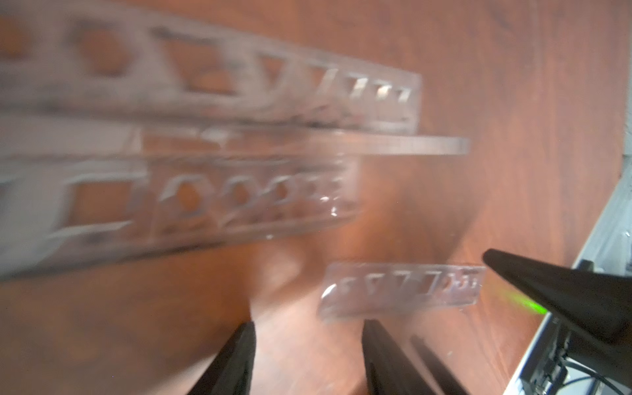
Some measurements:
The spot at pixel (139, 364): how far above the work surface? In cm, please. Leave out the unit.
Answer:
0.0
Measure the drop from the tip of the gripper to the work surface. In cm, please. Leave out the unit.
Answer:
1.6
